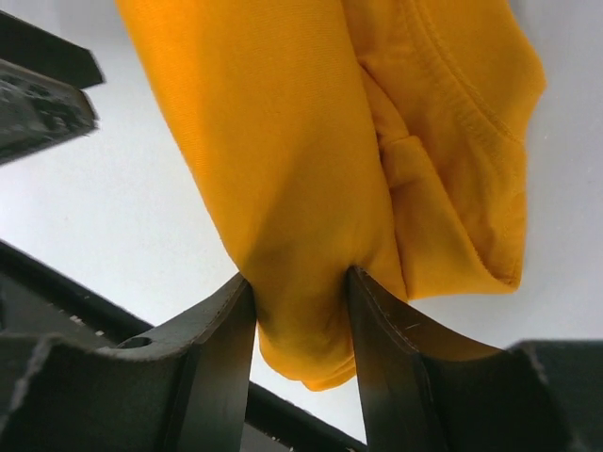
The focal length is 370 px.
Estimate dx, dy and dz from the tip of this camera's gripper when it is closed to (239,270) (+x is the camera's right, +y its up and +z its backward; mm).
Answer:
(-21, 2, 21)

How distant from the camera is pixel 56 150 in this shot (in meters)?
0.239

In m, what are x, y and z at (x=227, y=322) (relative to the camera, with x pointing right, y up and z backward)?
(-0.018, -0.023, -0.089)

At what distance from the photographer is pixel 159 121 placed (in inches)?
7.68

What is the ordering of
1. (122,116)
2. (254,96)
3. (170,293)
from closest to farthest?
(254,96) → (122,116) → (170,293)

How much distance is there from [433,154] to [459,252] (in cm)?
4.1

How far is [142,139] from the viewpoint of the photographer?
0.205 m

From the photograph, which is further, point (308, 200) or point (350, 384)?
point (350, 384)

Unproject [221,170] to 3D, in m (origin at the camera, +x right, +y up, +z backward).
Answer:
(-0.026, 0.017, -0.116)

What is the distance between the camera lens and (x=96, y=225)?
253 mm

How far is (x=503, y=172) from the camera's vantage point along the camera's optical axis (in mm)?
134

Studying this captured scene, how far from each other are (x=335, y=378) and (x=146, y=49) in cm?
14.3

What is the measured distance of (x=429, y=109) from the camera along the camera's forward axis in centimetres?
13.7

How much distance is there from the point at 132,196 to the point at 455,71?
7.46 inches

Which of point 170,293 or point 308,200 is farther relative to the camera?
point 170,293

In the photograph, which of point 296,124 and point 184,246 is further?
point 184,246

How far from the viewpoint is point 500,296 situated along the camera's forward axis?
0.534ft

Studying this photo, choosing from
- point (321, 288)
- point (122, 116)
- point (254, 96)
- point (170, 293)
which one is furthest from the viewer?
point (170, 293)

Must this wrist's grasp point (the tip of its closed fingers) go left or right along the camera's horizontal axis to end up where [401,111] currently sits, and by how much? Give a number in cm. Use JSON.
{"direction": "right", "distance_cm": 3.9}

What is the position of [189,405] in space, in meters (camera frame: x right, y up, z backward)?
(-0.019, -0.030, -0.062)

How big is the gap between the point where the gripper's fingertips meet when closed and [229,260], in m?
0.078

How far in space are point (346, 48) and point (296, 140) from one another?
0.034 metres

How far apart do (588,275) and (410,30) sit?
11.8cm

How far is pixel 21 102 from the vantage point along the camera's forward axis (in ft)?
0.354

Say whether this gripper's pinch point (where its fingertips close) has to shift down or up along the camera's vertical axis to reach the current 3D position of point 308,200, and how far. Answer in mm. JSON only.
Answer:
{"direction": "up", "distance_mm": 26}

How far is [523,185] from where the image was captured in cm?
13.7

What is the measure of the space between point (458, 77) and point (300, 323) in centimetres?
10.3
